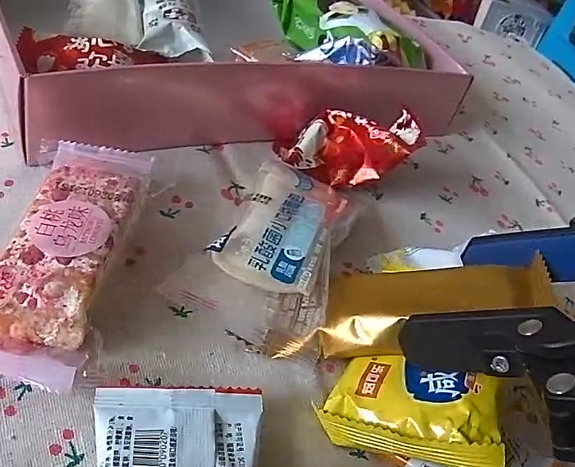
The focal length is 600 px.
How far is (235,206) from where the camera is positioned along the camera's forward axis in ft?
0.818

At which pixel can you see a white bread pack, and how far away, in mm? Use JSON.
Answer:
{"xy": [282, 235], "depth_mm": 208}

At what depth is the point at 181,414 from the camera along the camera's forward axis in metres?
0.147

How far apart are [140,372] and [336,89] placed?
0.175 m

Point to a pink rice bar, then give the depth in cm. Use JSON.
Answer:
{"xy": [60, 259], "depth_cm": 17.3}

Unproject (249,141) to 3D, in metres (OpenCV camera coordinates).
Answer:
(-0.018, -0.045, 0.290)

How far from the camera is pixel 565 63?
4.334 feet

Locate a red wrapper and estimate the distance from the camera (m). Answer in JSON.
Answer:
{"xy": [350, 144], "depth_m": 0.269}

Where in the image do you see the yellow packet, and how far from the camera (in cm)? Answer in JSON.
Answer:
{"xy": [417, 418], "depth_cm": 16.9}

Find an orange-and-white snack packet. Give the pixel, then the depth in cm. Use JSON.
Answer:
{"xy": [179, 450], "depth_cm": 14.3}

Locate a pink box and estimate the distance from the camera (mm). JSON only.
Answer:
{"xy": [219, 100], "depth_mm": 261}

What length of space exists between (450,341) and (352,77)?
6.56 inches

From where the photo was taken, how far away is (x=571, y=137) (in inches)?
16.98

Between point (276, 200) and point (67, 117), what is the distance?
9.1cm

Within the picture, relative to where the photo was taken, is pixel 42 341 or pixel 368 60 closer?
pixel 42 341

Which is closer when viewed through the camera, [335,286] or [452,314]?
[452,314]

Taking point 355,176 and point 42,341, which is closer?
point 42,341

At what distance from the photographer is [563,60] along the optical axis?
4.349 feet

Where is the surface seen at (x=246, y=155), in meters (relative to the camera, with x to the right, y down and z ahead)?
(-0.018, -0.038, 0.283)

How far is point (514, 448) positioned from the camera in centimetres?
19.0

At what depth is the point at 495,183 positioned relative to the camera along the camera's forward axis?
0.338 metres

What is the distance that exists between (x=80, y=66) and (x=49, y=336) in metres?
0.142

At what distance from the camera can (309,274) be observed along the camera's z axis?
19.8cm
